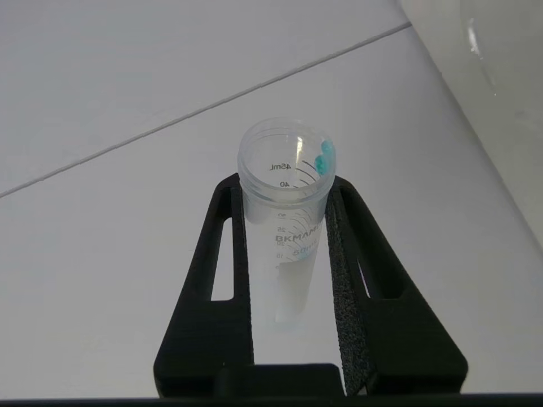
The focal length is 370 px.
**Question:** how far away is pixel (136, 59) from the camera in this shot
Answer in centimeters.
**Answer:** 43.7 centimeters.

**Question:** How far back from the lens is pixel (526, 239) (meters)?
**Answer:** 0.340 meters.

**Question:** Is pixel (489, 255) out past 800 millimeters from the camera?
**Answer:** No.

